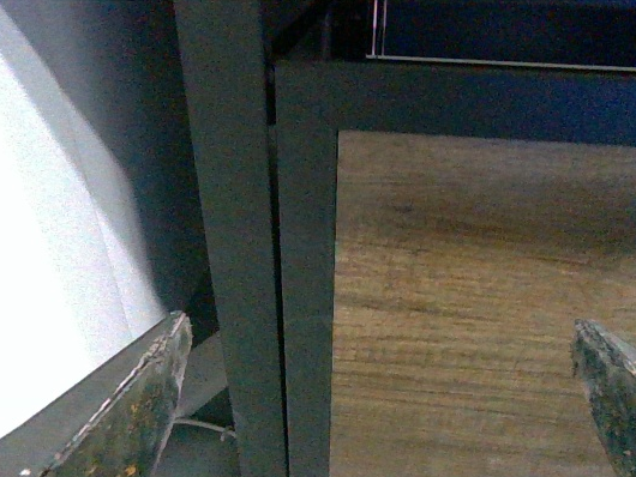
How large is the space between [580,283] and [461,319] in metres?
0.061

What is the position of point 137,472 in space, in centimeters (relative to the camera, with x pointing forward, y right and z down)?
(8.2, -3.0, 4.0)

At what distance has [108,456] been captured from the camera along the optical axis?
2.88 inches

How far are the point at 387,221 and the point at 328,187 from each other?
3.6cm

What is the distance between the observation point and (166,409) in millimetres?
91

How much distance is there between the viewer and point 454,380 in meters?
0.282

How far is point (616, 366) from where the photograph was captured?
0.084m

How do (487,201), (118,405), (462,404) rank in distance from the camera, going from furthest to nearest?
(462,404) → (487,201) → (118,405)

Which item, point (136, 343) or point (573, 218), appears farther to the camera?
point (573, 218)

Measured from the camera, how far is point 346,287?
0.247 meters

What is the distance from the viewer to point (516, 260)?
0.743 feet

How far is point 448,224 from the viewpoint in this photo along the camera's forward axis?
21.9 centimetres

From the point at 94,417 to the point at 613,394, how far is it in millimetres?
87

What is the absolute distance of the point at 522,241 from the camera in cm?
21.9

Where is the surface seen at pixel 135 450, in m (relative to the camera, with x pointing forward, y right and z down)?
(0.081, -0.030, 0.035)

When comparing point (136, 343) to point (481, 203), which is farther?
point (481, 203)

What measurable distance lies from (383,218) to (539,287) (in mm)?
88

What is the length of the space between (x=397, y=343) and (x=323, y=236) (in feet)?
0.293

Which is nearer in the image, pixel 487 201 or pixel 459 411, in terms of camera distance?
pixel 487 201

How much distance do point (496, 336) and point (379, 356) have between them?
0.217 ft

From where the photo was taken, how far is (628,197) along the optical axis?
0.199m

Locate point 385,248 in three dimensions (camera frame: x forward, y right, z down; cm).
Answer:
(23.2, 3.3, 0.5)

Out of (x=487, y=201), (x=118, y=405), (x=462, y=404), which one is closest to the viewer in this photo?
(x=118, y=405)
